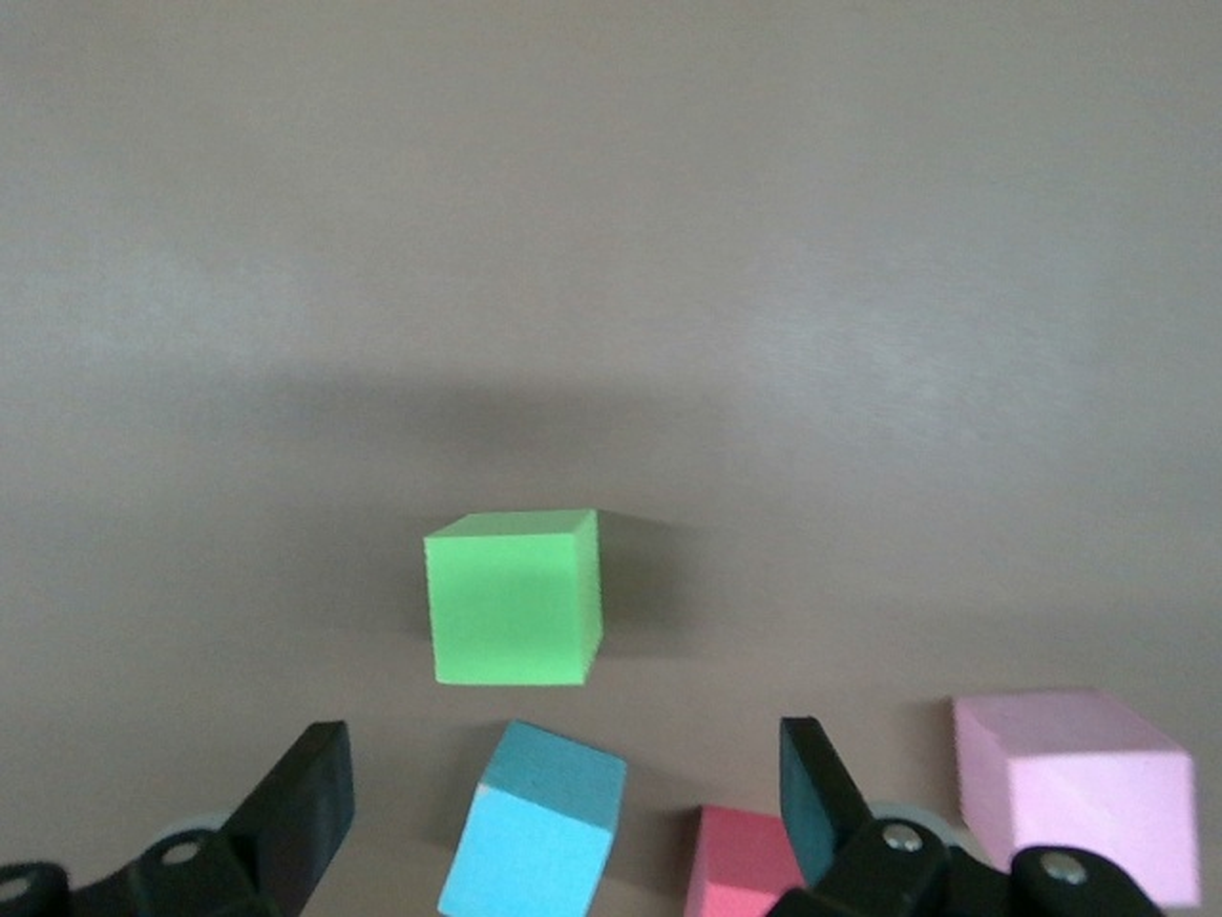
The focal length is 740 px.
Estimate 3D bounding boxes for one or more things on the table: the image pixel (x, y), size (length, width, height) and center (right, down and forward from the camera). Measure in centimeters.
green cube: [516, 597], [6.3, 6.2, 6.1], [-3.6, 5.4, 31.6] cm

